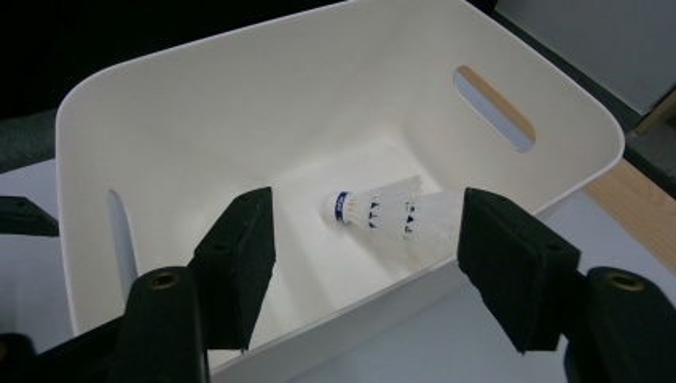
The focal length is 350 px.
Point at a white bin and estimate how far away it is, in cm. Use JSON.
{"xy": [308, 106], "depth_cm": 28.7}
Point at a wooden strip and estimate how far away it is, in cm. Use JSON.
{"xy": [625, 193], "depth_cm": 34.9}
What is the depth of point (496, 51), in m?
0.226
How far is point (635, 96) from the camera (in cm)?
115.9
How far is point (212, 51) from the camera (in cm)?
21.6
